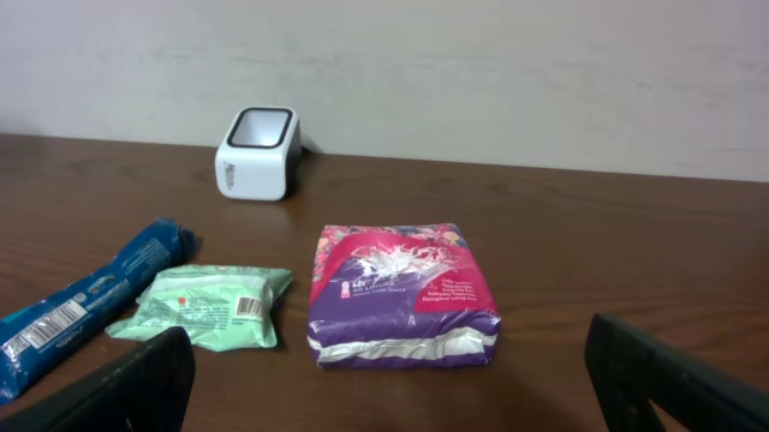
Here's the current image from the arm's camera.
If someone said the blue packet @ [43, 331] is to the right of the mint packet @ [209, 299] in this photo, would they be wrong?
Yes

Right or left: which direction should I push the mint packet @ [209, 299] to widen its gap from the photo's centre line?
Left

